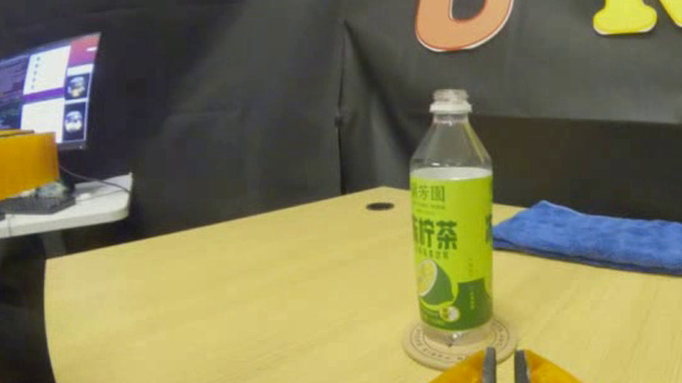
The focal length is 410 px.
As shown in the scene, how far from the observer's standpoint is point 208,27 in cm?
99.6

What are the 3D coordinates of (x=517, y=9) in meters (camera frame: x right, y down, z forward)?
(0.310, -0.407, 0.655)

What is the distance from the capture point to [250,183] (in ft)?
3.437

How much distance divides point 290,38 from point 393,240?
75.0cm

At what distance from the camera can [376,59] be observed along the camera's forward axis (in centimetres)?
98.3

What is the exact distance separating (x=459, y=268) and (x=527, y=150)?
50.2 centimetres

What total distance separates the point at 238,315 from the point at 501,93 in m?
0.621

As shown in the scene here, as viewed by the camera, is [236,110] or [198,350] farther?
[236,110]

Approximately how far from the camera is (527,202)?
2.247 ft

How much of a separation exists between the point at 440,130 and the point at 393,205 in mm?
534

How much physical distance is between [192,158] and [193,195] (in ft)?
0.351

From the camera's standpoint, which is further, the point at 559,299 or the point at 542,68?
the point at 542,68

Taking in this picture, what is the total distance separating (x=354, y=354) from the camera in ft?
1.001

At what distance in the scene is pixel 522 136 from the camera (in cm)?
66.9

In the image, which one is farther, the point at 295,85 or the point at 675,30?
the point at 295,85

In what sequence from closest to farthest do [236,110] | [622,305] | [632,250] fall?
[622,305] → [632,250] → [236,110]

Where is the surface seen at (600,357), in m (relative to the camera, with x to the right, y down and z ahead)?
(0.180, 0.149, 0.234)

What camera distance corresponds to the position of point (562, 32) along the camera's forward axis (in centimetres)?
58.1

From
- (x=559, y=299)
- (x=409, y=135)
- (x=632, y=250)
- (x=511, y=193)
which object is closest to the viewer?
(x=559, y=299)

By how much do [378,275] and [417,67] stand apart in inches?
24.31

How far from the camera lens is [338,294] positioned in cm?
42.1

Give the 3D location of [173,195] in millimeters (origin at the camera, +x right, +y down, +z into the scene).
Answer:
(-480, 17, 1053)

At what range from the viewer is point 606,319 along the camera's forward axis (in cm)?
28.2
